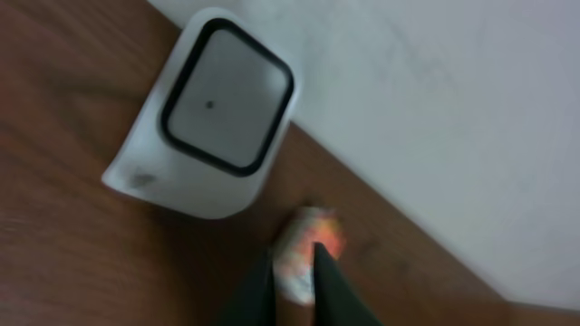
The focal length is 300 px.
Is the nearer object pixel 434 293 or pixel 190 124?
pixel 190 124

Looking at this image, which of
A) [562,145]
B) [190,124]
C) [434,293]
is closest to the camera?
[190,124]

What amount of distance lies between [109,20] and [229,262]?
213 millimetres

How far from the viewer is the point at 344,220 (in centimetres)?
35.6

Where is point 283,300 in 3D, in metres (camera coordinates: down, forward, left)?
(0.130, 0.275, 0.004)

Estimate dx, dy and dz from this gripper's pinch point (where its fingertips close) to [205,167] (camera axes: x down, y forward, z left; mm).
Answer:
(-32, 83, 49)

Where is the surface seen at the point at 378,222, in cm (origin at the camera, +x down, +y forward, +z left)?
(8.3, 40.2, -12.5)

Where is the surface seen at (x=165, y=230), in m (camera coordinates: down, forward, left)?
(0.052, 0.219, 0.091)

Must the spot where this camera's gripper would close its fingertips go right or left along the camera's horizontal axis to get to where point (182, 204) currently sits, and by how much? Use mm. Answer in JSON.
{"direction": "left", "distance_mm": 63}

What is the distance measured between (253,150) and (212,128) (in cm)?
3.1

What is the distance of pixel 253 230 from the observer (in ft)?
0.883

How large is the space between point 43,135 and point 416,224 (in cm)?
46.0

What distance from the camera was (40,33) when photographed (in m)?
0.192

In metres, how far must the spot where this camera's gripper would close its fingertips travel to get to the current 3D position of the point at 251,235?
0.179

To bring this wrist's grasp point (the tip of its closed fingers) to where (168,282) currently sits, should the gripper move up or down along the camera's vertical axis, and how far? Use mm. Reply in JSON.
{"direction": "down", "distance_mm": 53}

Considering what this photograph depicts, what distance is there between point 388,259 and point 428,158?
0.170 m

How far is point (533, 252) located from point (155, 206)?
49.6 centimetres

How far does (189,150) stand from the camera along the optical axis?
17.2 centimetres

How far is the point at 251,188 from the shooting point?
196 mm

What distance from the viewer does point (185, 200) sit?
176 mm

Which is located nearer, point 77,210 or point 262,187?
point 77,210

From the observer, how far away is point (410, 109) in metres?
0.251

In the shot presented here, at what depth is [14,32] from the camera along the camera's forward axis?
184mm

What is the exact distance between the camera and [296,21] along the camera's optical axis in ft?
0.693

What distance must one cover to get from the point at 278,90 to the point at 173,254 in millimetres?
144

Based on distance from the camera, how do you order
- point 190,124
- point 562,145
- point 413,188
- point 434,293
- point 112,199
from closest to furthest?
point 190,124 < point 112,199 < point 562,145 < point 413,188 < point 434,293

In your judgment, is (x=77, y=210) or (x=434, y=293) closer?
(x=77, y=210)
